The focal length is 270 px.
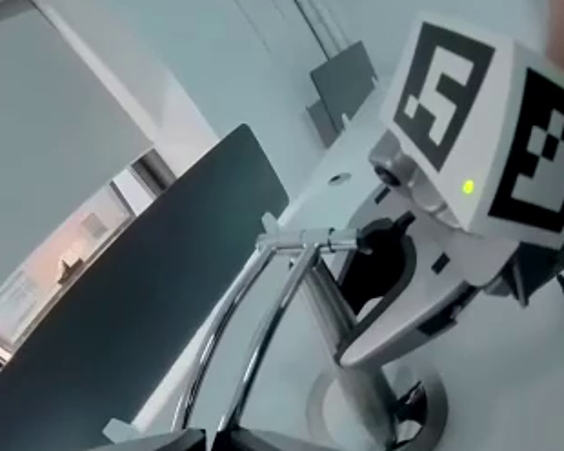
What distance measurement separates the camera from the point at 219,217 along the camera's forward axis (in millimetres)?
553

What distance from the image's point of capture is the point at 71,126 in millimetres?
567

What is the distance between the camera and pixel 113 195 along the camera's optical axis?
91.0cm

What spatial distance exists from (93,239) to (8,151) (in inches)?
18.31

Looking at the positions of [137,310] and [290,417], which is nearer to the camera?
[290,417]

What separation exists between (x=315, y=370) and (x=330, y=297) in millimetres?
229

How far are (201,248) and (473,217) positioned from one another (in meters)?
0.476

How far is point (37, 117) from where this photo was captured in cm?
50.0

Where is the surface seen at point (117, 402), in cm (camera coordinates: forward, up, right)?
(33.0, -28.2, -26.4)

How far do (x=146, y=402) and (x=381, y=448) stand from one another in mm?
389

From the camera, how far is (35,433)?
216mm

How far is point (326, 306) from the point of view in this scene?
0.520 feet

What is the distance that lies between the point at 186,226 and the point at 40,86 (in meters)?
0.543

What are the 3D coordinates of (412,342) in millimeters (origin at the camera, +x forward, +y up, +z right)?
(141, -61, 75)

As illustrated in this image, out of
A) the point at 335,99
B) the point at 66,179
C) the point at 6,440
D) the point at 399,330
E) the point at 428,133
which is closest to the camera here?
the point at 428,133

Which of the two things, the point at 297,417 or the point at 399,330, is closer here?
the point at 399,330

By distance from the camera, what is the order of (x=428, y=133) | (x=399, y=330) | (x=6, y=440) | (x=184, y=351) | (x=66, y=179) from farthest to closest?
(x=66, y=179) > (x=184, y=351) > (x=6, y=440) > (x=399, y=330) > (x=428, y=133)

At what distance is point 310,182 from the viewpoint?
33.36 inches

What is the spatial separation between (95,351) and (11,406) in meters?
0.152

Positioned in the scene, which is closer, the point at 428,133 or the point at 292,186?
the point at 428,133

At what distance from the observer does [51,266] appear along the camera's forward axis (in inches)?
27.78

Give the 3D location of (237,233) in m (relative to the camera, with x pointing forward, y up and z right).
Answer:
(0.588, -0.016, -0.094)

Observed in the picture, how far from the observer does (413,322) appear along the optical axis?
0.131 m
